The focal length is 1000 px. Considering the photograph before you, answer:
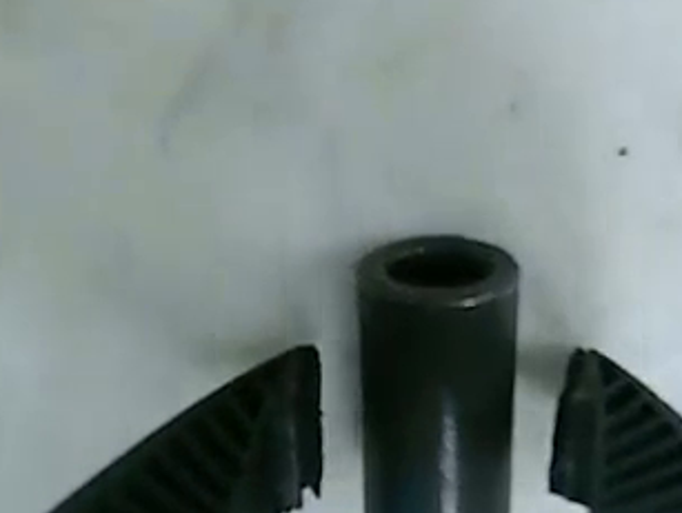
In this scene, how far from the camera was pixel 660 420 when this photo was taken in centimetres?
10.8

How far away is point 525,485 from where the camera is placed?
13.2cm

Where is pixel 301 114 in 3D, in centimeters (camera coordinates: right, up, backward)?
(-0.5, 1.6, -11.5)

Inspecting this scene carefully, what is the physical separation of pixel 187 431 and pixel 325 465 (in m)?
0.030

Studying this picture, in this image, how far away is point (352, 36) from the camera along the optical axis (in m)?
0.111

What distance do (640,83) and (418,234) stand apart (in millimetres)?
31

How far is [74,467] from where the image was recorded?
134 millimetres

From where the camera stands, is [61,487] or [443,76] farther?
[61,487]

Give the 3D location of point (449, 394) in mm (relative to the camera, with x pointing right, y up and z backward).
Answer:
(12, -15, -109)

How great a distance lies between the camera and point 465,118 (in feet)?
0.373

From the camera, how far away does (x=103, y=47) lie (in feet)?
0.369

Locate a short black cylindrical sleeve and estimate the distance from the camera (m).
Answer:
[438,347], 0.107 m

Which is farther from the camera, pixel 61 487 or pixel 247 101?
pixel 61 487

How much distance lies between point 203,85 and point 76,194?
0.067 feet

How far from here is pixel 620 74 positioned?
0.111m

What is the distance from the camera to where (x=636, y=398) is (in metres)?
0.112
